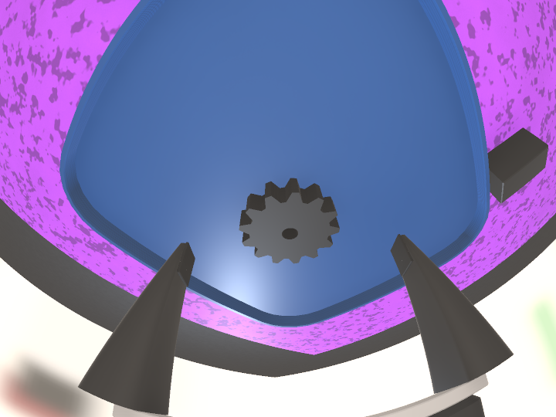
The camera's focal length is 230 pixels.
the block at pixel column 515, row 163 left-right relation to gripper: right
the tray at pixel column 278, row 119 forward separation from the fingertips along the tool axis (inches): 0.8
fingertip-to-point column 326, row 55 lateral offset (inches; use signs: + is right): 0.4
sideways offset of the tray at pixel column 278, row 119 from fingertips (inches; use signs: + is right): -0.3
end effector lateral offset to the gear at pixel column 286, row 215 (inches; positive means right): -0.2
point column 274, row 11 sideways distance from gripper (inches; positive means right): -0.4
